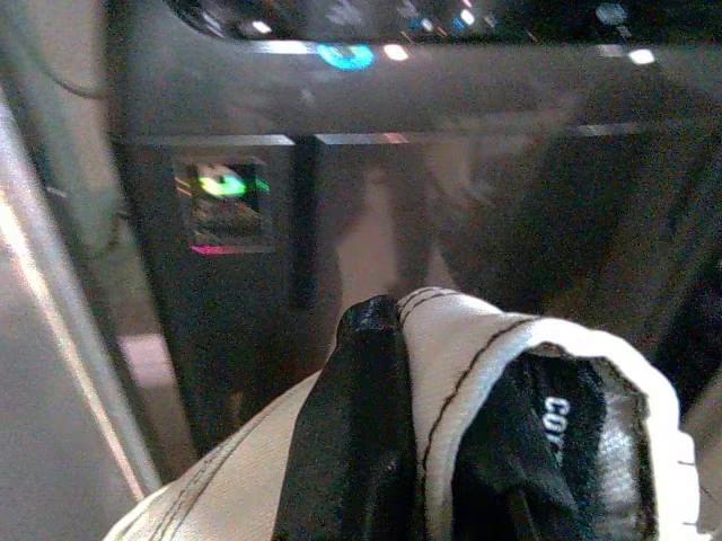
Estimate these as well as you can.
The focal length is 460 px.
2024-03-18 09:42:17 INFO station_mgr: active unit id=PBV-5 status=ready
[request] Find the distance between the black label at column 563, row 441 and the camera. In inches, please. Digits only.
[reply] 2.9
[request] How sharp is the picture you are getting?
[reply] Grainy, with a blurry background.
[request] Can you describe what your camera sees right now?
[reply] A white and black fabric item with dark stitching is in front of a dark, shiny panel that has a small square sticker and reflections of lights.
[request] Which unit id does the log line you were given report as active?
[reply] The active unit id is PBV-5.
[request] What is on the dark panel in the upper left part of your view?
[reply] It is a small, square, shiny sticker with a bright green reflection on it.
